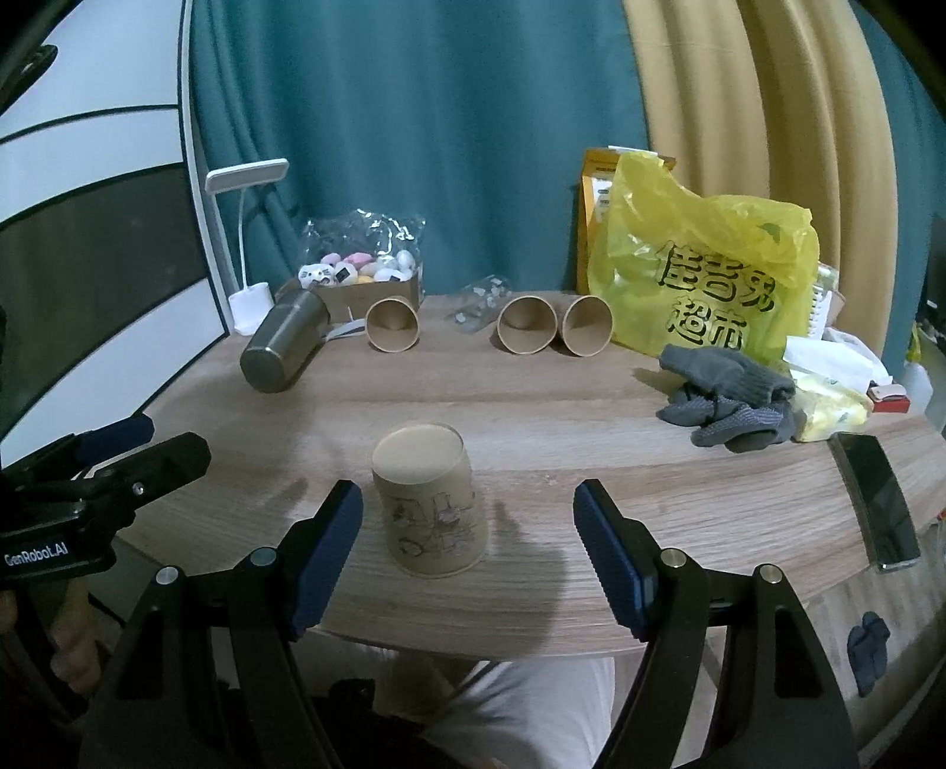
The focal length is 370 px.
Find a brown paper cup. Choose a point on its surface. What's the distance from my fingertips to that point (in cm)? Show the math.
Where the fingertips would meet: pixel (473, 488), depth ≈ 12.9 cm
Brown paper cup: pixel (429, 503), depth ≈ 17.9 cm
Ahead = object depth − fingertip depth = 17.9 − 12.9 = 5.0 cm
Right of the fingertips ≈ -2.2 cm
Down from the fingertips ≈ 2.2 cm
Distance = √(ahead² + right² + down²) = √(5.0² + (-2.2)² + 2.2²) = 5.9 cm
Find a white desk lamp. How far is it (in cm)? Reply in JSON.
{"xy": [251, 309], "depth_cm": 59.9}
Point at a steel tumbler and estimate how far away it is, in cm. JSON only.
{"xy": [284, 349], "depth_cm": 39.4}
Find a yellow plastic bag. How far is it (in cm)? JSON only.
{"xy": [704, 278], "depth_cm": 35.4}
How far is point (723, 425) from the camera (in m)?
0.25
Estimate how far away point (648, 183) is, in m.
0.33
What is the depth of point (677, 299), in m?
0.38
